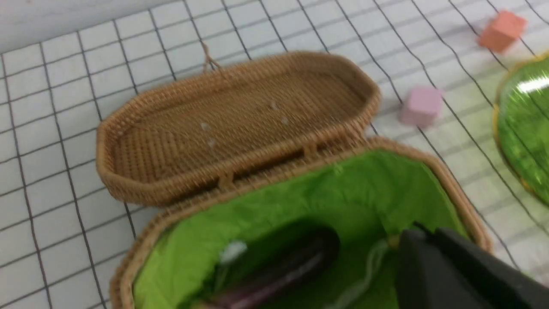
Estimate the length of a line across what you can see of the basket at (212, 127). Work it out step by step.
Actual size ≈ 26.7 cm
Opposite edges: (97, 165), (375, 83)
Size in the image = √((375 − 97)² + (165 − 83)²) = 290 px
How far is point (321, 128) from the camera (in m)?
0.378
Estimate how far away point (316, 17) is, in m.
0.538
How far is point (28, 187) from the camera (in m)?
0.428
